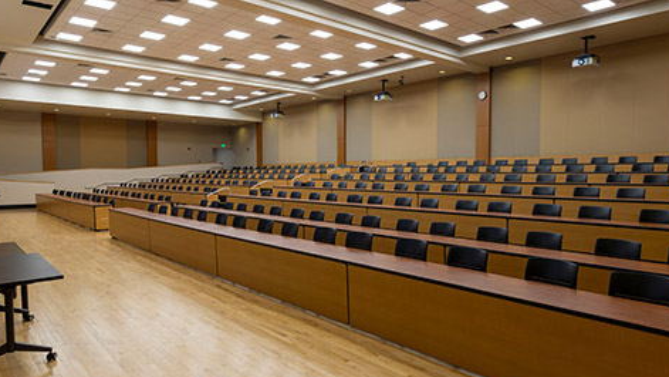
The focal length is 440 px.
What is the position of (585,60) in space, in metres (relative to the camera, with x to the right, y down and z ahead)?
(5.13, -2.60, 9.05)

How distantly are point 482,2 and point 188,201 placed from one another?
9109 millimetres

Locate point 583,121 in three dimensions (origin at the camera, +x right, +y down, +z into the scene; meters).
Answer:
(6.28, -1.68, 11.17)

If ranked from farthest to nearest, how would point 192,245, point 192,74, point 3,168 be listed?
point 3,168 → point 192,74 → point 192,245

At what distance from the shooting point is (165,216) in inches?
302

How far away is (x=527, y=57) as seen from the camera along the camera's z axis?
461 inches

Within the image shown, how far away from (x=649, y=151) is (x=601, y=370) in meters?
9.91

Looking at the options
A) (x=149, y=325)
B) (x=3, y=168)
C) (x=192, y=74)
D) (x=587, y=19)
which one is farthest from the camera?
(x=3, y=168)

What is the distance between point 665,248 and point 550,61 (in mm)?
8787

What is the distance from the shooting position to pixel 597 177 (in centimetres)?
782

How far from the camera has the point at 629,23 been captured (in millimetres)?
8932

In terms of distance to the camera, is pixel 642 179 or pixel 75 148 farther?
pixel 75 148

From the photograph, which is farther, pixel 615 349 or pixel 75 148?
pixel 75 148

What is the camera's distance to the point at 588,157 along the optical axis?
10850 millimetres

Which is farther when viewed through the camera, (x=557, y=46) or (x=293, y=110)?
(x=293, y=110)

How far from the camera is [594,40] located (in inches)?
402

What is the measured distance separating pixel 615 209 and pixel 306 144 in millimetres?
14573

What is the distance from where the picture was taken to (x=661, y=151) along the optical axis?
9.99 metres

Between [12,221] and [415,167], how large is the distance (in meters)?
12.1

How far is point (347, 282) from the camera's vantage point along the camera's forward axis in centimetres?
382

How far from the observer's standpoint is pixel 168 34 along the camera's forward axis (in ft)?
32.8

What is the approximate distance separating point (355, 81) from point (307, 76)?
160cm

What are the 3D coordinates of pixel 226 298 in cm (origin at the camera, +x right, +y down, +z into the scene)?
(-118, 120, 482)
